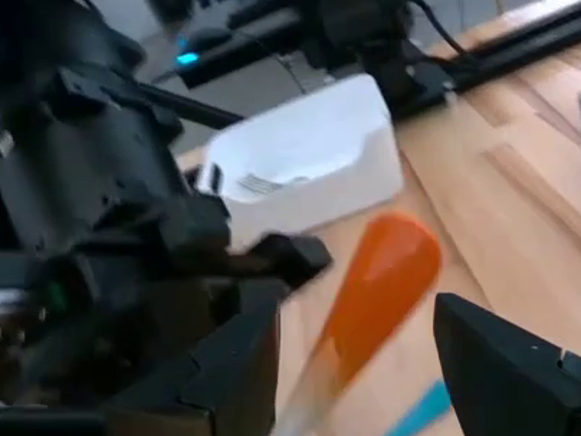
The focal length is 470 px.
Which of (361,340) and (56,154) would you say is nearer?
(361,340)

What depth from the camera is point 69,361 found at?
4.77 inches

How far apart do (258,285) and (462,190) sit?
1.026ft

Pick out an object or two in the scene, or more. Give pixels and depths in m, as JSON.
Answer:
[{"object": "orange-handled fork", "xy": [368, 302], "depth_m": 0.105}]

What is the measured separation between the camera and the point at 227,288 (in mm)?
145

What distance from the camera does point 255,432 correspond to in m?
0.08

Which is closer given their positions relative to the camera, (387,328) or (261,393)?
(261,393)

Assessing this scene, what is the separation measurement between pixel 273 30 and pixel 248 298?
2.905 ft

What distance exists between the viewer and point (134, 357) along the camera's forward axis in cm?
13.1

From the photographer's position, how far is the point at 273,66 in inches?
39.04

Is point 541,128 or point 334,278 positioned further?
point 541,128

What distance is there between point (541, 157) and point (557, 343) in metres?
0.20

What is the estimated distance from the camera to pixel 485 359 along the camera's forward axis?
7.9 centimetres

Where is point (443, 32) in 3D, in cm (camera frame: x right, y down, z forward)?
(17.9, -21.7, 53.7)

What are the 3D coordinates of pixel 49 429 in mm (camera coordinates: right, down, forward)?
(-18, 16, 35)

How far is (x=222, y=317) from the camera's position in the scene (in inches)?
5.58

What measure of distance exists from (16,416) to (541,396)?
0.06m

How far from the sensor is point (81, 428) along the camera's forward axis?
3.5 centimetres
